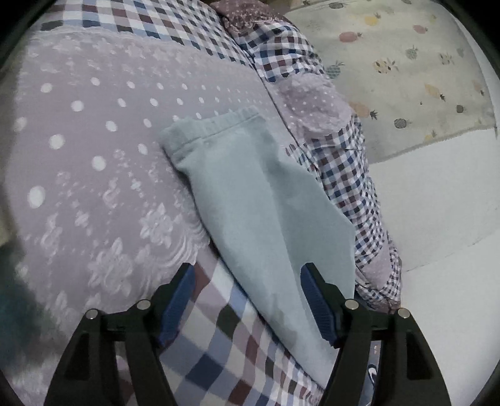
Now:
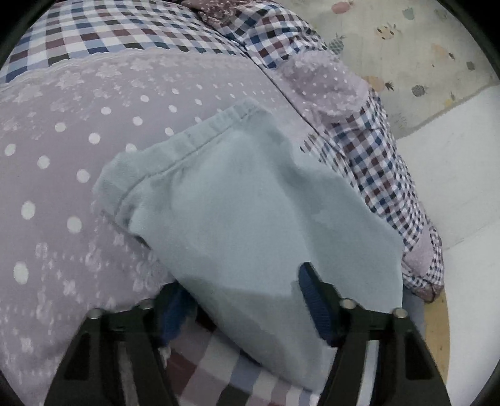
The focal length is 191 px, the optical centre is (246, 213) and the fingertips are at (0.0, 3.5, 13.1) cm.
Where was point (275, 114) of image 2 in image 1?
[269, 122]
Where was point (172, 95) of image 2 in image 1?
[201, 90]
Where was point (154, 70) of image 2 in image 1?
[190, 66]
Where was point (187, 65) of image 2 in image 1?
[211, 67]
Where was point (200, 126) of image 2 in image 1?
[219, 118]
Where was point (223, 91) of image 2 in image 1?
[233, 95]
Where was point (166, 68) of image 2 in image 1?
[198, 67]
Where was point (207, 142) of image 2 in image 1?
[223, 130]
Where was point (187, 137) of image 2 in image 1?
[211, 123]
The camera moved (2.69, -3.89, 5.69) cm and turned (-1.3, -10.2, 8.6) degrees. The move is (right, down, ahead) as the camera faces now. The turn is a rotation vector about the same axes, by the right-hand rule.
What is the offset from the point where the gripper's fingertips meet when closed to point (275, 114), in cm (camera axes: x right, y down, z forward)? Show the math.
In image 1: (269, 122)
Lens distortion: too large to triangulate
Estimated depth ≈ 29.6 cm
Right of the camera ≈ 5.0 cm
Down from the camera ≈ -17.2 cm
From the fingertips = (right, down, depth) − fingertips = (5.0, -17.2, 29.6) − (0.0, 3.5, 13.1) = (5.0, -20.7, 16.5) cm
Between the fingers? no
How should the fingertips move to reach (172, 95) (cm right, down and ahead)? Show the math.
In image 1: (201, 90)
Lens distortion: noticeable, but triangulation still works here
With the camera's turn undone = (201, 90) rotated by (1.3, 10.2, -8.6) degrees = (218, 94)
Parallax in x = 218 − 172 = 46 px
Pixels from centre = 218 − 246 = -28 px
Depth = (focal length × move right − pixels from centre × move ahead) / parallax = (191 × 2.69 − (-28) × 5.69) / 46 = (513.79 − (-159.32)) / 46 = 673.11 / 46 = 14.6 cm
Right of the camera ≈ -7.1 cm
Down from the camera ≈ -11.3 cm
From the fingertips = (right, down, depth) − fingertips = (-7.1, -11.3, 14.6) − (0.0, 3.5, 13.1) = (-7.1, -14.8, 1.5) cm
Between the fingers? no
